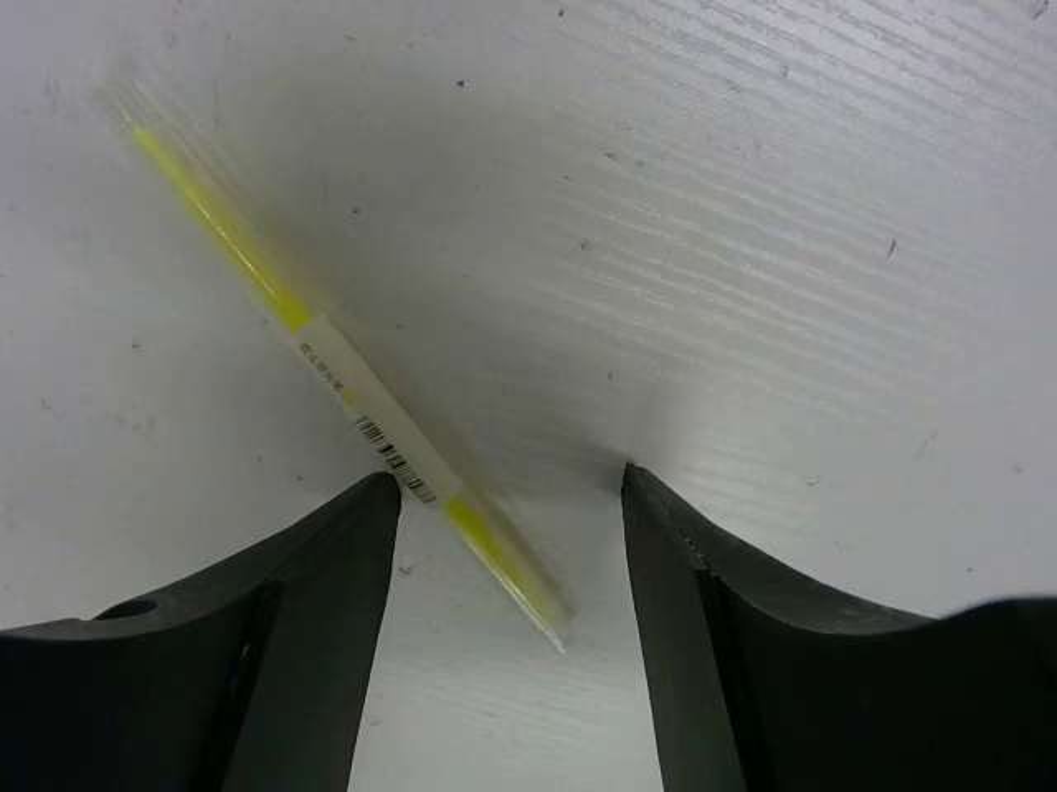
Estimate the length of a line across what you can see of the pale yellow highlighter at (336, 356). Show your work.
Actual size ≈ 15.7 cm
Edges: (112, 81), (564, 635)
Apparent size = √((564 − 112)² + (635 − 81)²) = 715 px
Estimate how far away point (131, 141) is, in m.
0.124
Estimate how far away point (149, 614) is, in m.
0.071
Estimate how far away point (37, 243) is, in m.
0.133
